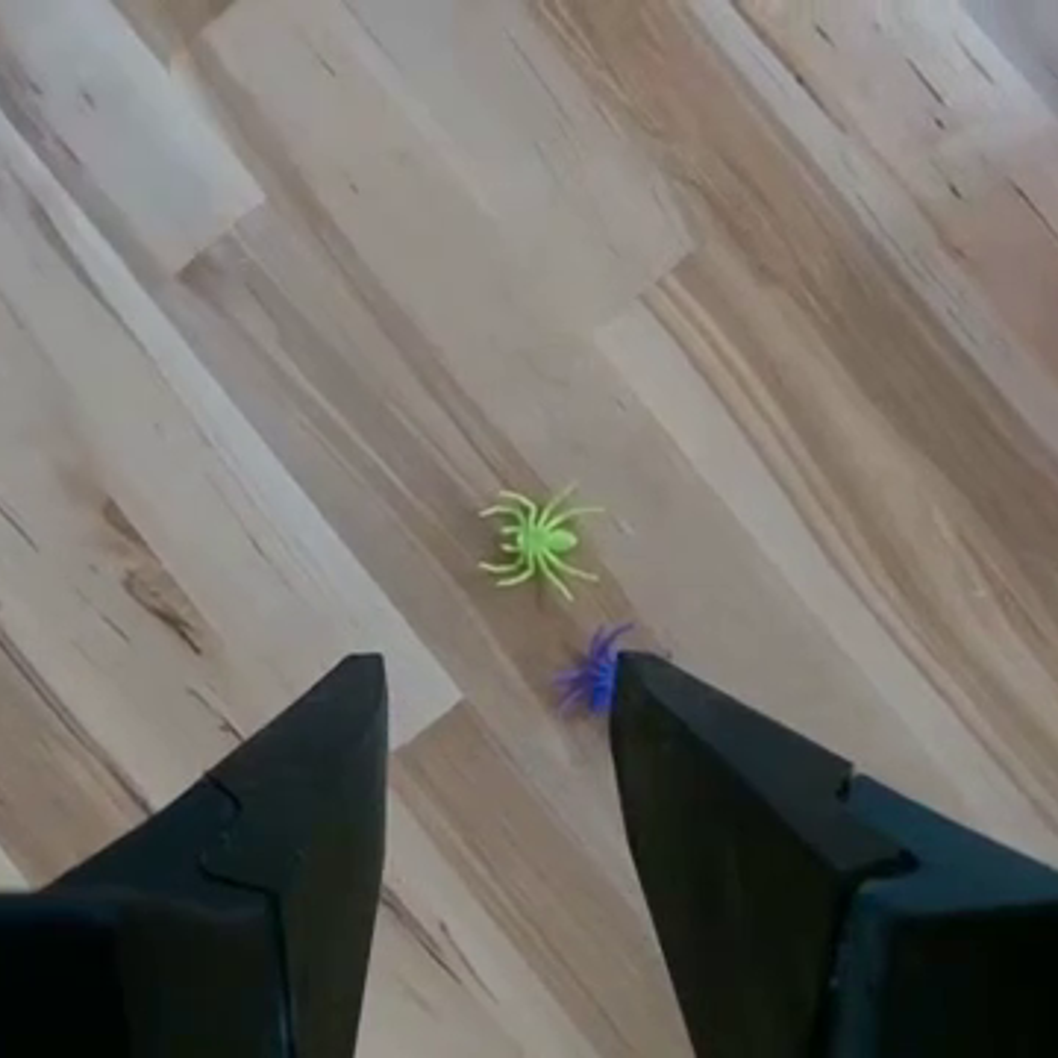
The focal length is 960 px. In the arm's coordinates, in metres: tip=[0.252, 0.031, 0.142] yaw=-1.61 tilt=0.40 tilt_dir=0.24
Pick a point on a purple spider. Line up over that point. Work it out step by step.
Purple spider: at (586, 680)
Spot straight below the gripper: (527, 611)
Offset right in the image: about 0.016 m
Offset up in the image: about -0.018 m
Image right, in the arm's axes = (cos(yaw), sin(yaw)) = (cos(-1.61), sin(-1.61)) = (-0.039, -0.999)
Image up, in the arm's axes = (-sin(yaw), cos(yaw)) = (0.999, -0.039)
Move = offset right * image right + offset up * image up = 0.016 * (-0.039, -0.999) + (-0.018) * (0.999, -0.039) = (-0.019, -0.015) m
Goal = tip + move = (0.252, 0.031) + (-0.019, -0.015) = (0.233, 0.016) m
Distance to move = sqrt((-0.019)^2 + (-0.015)^2) = 0.024 m
Lined up before moving (within 0.02 m)? 0.024 >= 0.02, so no
